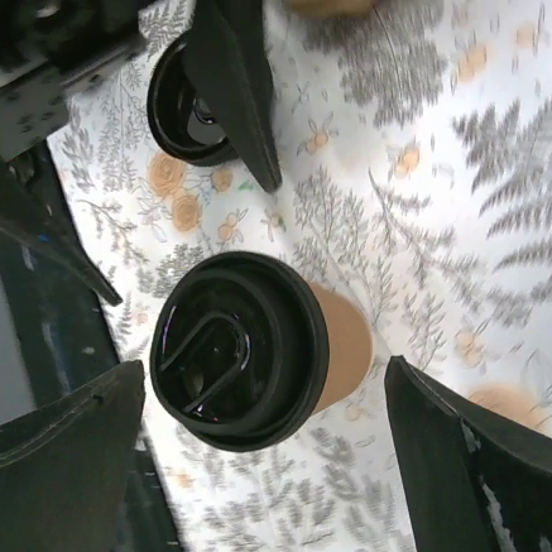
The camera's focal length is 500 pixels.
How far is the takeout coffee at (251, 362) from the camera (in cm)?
21.4
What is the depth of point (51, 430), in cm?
9.2
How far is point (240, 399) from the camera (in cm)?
20.3
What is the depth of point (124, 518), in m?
0.401
